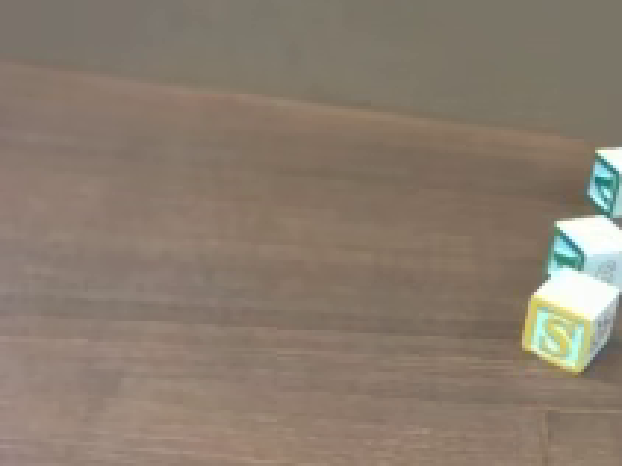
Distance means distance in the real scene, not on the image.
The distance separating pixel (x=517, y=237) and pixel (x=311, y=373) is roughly 15.7 cm.
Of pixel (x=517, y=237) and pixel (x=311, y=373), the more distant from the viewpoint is pixel (x=517, y=237).
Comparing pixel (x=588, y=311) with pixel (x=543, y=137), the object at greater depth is pixel (x=543, y=137).
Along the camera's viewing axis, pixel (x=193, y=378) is 38.2 cm out.
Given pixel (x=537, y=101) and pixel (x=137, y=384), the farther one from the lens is pixel (x=537, y=101).
